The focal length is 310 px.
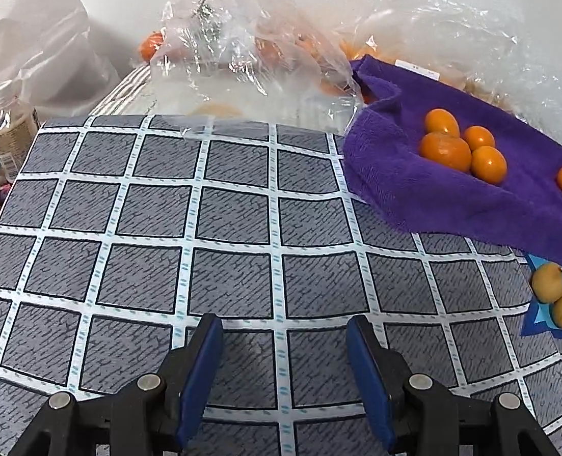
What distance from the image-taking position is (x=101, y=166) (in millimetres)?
162

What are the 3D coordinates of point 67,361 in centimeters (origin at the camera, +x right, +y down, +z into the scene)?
(-8.6, 5.2, 9.5)

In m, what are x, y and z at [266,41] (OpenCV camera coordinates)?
(-0.013, -0.170, 0.250)

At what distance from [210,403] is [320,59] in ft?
0.905

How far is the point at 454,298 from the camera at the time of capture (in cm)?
14.7

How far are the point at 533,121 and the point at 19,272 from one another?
1.822 feet

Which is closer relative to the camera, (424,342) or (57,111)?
(424,342)

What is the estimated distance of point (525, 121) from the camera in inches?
12.43

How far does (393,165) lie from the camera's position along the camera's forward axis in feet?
0.501

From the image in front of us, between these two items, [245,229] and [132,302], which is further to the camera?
[245,229]

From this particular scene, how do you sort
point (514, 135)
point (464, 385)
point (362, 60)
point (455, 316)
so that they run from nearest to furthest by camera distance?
point (464, 385) < point (455, 316) < point (362, 60) < point (514, 135)

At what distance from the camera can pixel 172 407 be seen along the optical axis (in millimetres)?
65

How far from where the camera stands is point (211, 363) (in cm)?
9.2

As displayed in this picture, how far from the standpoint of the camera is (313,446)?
0.093 meters

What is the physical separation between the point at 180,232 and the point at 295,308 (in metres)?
0.066

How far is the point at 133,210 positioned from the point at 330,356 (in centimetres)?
11.9

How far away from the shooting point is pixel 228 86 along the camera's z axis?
23.0 cm

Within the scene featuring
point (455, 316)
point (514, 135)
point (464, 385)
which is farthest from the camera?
point (514, 135)

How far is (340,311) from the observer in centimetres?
13.3

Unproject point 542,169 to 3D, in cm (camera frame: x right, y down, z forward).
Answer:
(32.6, -7.9, 28.6)

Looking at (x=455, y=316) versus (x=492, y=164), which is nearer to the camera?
(x=455, y=316)

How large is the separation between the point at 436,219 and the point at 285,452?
14.7 centimetres

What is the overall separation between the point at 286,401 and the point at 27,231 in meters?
0.156
